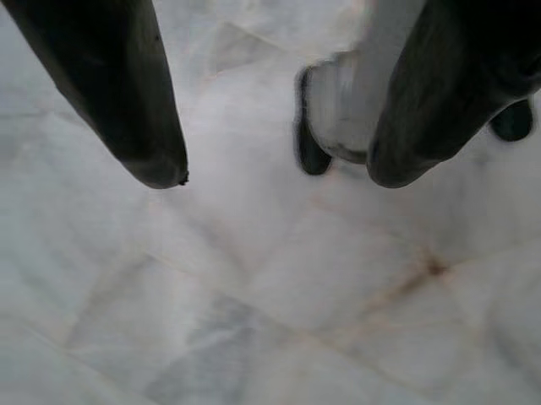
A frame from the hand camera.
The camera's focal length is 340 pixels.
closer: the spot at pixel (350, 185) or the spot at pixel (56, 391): the spot at pixel (350, 185)
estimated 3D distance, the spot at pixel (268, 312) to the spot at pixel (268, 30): 54cm
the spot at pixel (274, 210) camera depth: 63cm
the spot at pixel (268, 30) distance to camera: 64cm
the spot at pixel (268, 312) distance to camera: 64cm
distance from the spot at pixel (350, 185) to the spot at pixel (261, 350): 36cm
